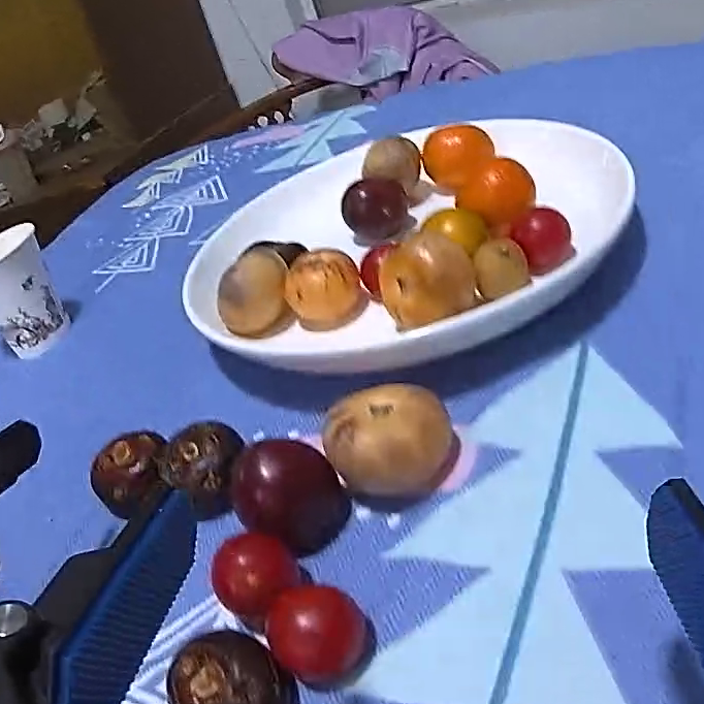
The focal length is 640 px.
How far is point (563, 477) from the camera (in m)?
0.219
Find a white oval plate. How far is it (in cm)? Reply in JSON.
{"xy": [586, 171], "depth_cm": 35.8}
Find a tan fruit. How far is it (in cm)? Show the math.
Pixel: (390, 440)
Endpoints: (332, 465), (450, 421)
Apparent size = √((450 - 332)² + (465 - 421)²) = 126 px
True size ≈ 4.5 cm
Depth = focal length × true size / apparent size = 640 × 4.5 / 126 = 22.9 cm
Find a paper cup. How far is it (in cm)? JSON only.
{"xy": [13, 290], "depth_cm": 38.5}
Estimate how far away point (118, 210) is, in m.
0.633
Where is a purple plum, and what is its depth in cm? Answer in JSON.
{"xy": [289, 497], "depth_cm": 20.8}
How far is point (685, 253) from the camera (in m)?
0.308
